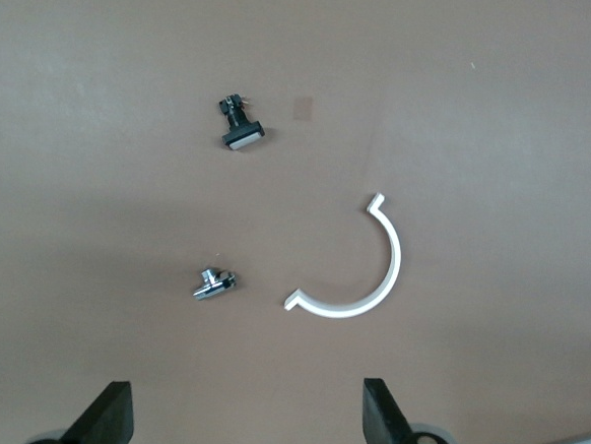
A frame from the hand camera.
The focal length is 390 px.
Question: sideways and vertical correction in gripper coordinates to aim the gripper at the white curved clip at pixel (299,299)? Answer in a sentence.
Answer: To line the gripper up with the white curved clip at pixel (299,299) in its own frame, it should move 4.3 centimetres right and 5.0 centimetres down.

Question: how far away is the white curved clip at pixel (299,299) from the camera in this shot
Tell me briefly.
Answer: About 53.3 centimetres from the camera.

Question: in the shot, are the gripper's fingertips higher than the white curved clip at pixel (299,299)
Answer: No.

